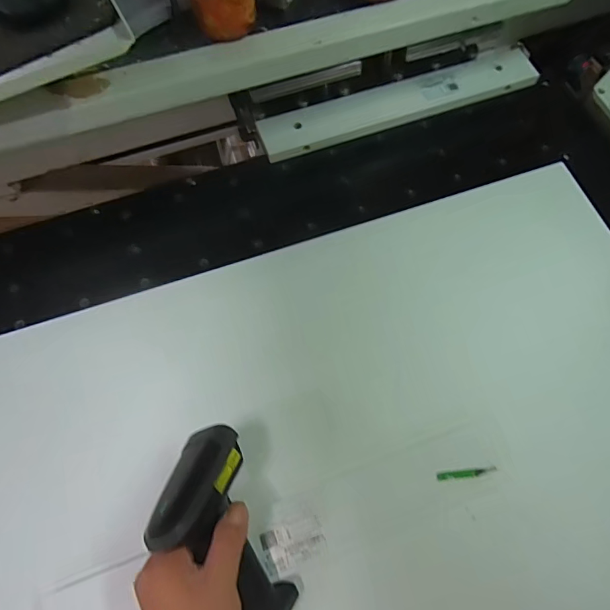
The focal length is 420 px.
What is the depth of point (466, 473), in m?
0.396
